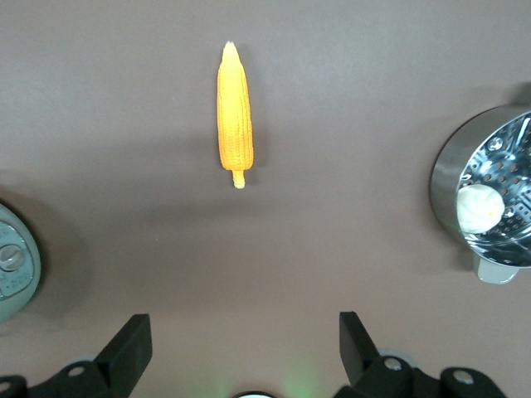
Input: How much jaw opening does the corn require?
Output: roughly 0.049 m
Input: From where this photo was taken, how far away is the corn?
Output: roughly 0.457 m
Input: Please tell me how long the corn is.
Output: roughly 0.212 m
